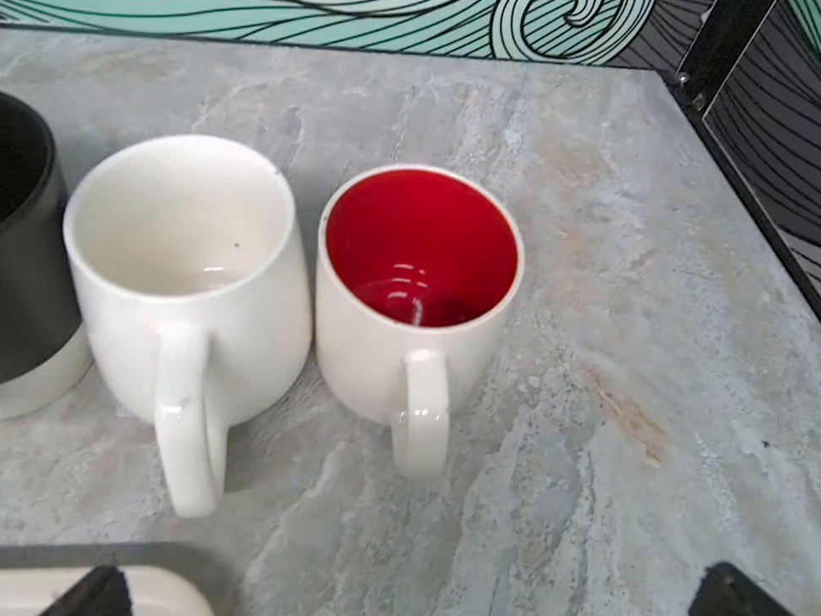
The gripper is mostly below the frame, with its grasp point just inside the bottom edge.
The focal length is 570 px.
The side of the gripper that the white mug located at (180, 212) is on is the left.
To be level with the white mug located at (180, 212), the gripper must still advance 6.8 inches.
